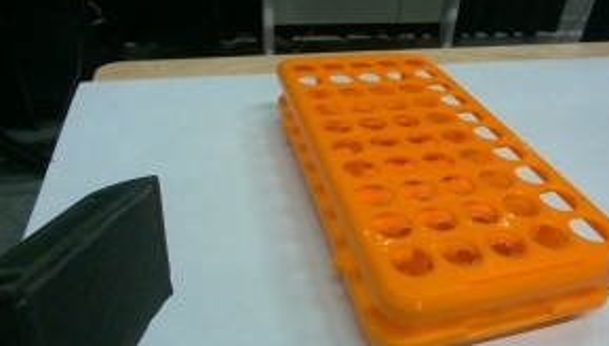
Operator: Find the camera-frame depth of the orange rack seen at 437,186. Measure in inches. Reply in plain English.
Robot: The orange rack seen at 437,186 lies at roughly 9 inches from the camera.
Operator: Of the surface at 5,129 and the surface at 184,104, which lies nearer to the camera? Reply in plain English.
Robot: Looking at the surface at 5,129 and the surface at 184,104, what sits nearer the lens is the surface at 184,104.
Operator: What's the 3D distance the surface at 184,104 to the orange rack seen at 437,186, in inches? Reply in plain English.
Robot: Going straight from the surface at 184,104 to the orange rack seen at 437,186 covers 10 inches.
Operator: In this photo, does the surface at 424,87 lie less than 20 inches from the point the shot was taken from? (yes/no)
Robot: yes
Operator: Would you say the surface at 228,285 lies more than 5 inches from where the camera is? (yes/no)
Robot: yes
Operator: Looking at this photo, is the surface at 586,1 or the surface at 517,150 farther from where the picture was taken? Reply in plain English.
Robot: Comparing how far the surface at 586,1 and the surface at 517,150 are from the camera, the farther is the surface at 586,1.
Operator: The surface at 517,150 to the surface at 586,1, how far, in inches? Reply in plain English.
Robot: The Euclidean distance from the surface at 517,150 to the surface at 586,1 measures 111 inches.
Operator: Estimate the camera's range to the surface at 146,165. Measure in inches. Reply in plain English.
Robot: From the lens, the surface at 146,165 is about 13 inches away.
